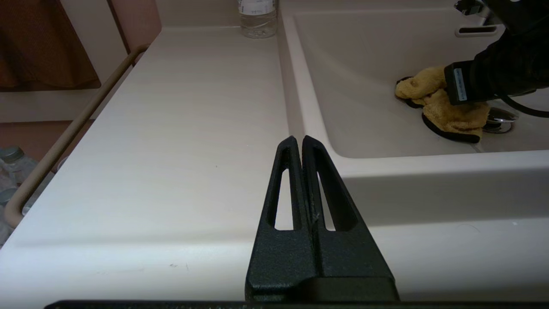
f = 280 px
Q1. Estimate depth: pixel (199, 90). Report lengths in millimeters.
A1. Around 359 millimeters.

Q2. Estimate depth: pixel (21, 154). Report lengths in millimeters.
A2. Around 548 millimeters.

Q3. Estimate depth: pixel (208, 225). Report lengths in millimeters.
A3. Around 211 millimeters.

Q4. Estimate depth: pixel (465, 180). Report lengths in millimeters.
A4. Around 172 millimeters.

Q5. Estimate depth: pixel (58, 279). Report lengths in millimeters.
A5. Around 180 millimeters.

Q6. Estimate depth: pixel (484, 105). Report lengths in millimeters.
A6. Around 351 millimeters.

